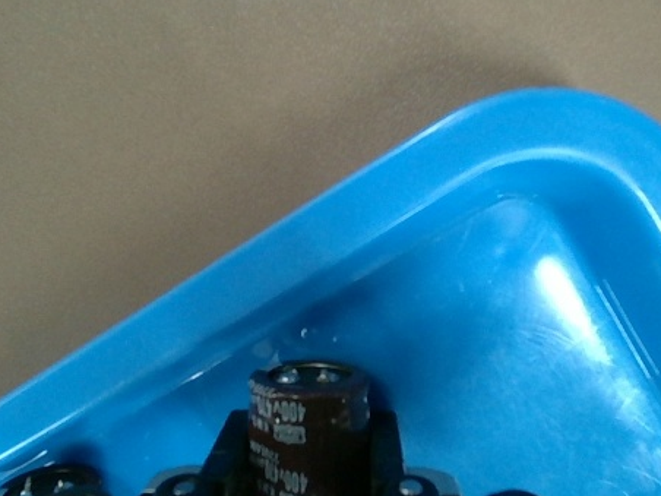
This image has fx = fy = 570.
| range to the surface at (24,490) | 16 centimetres |
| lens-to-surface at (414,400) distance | 15 centimetres |
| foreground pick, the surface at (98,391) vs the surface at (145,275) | the surface at (98,391) |
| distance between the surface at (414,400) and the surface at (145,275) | 8 centimetres |
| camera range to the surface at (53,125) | 15 centimetres |
